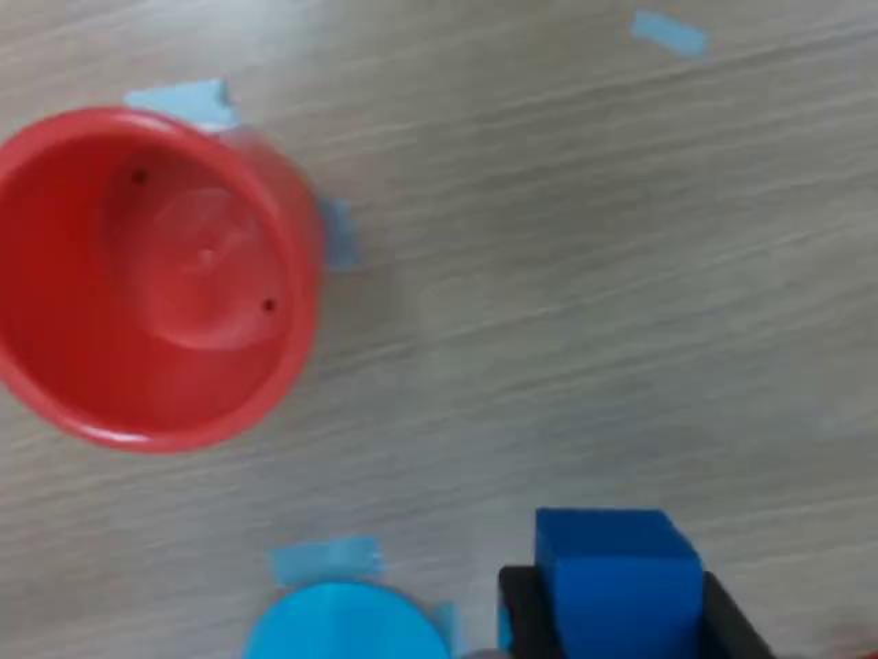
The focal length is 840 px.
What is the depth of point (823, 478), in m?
0.31
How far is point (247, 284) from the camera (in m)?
0.29
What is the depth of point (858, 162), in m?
0.28
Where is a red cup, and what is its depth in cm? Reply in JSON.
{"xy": [162, 240], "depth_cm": 28.8}
